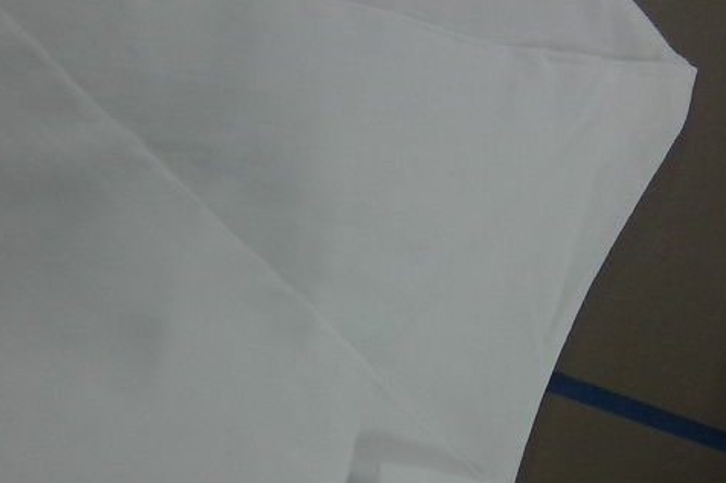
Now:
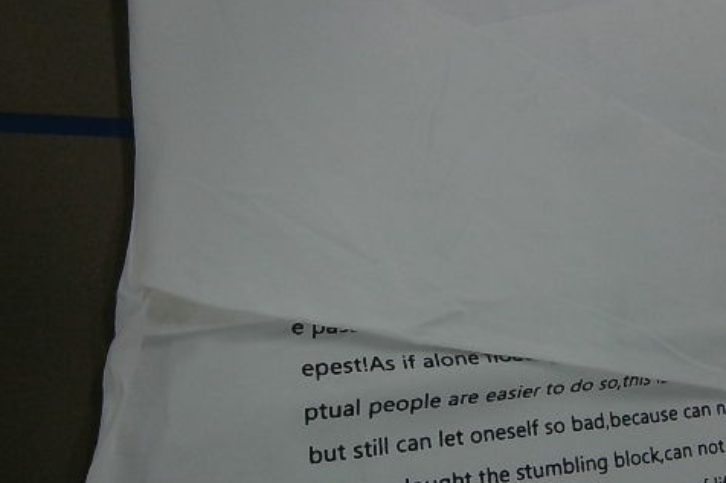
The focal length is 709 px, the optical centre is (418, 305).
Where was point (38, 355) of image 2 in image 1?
out of view
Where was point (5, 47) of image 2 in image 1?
out of view
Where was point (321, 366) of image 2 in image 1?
out of view
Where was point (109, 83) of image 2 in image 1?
out of view
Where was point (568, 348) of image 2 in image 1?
out of view
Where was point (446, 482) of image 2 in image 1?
out of view
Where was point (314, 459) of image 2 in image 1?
out of view
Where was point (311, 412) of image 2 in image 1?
out of view
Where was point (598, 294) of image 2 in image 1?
out of view
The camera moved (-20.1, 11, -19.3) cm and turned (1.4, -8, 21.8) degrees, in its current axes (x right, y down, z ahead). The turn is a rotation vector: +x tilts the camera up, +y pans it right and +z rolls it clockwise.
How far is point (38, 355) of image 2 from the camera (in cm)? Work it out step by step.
Same point in image 1: out of view, so can't triangulate
Depth ≈ 33.2 cm
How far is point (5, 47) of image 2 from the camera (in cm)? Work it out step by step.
Same point in image 1: out of view, so can't triangulate
Depth ≈ 34.8 cm
